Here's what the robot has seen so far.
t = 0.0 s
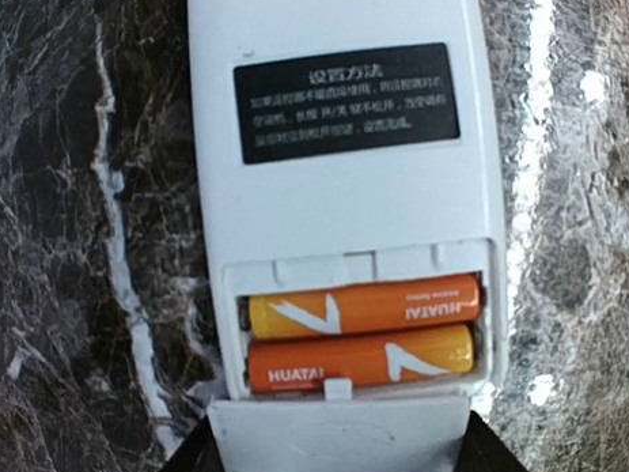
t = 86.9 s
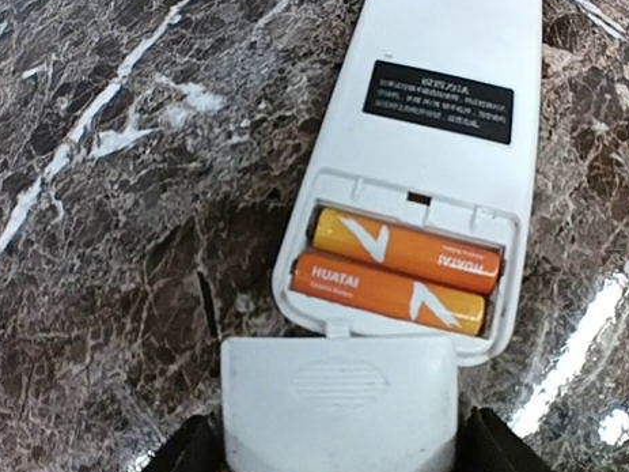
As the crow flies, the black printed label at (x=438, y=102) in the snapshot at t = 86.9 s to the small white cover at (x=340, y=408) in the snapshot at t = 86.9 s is 75 mm.
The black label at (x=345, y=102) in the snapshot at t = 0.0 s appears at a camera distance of 76 mm.
